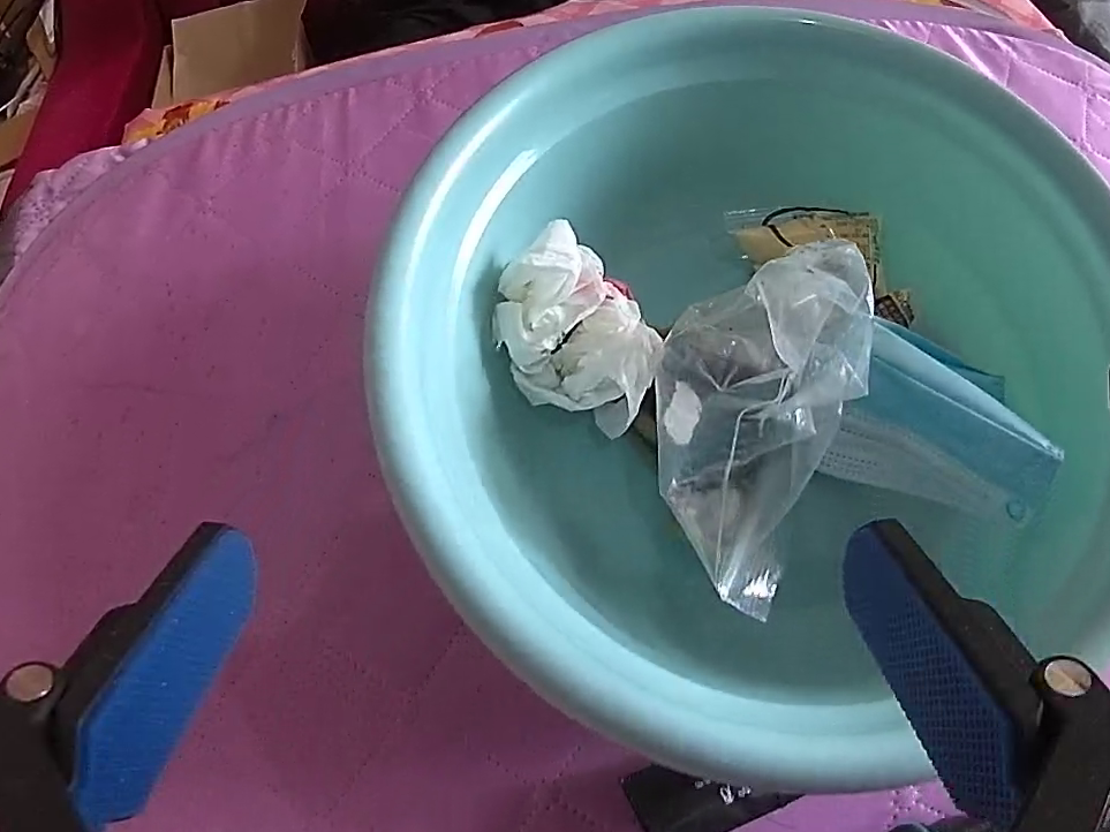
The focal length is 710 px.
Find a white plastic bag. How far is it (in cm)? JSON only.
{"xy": [757, 367], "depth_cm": 19.3}
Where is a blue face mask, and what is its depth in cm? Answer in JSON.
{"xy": [930, 430], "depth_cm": 21.2}
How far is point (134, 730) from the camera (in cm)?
6.7
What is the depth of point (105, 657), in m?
0.070
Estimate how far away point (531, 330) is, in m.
0.236
